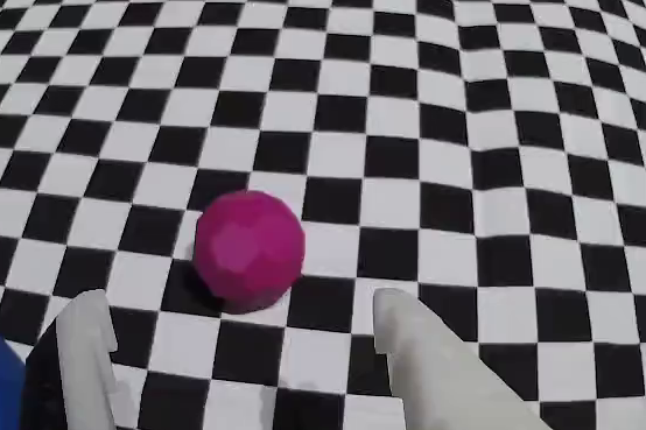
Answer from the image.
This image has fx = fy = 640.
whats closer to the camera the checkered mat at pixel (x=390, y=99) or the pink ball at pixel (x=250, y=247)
The pink ball.
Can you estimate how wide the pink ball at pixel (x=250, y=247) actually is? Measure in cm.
About 3.4cm.
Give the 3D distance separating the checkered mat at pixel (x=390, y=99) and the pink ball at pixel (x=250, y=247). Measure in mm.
About 104mm.
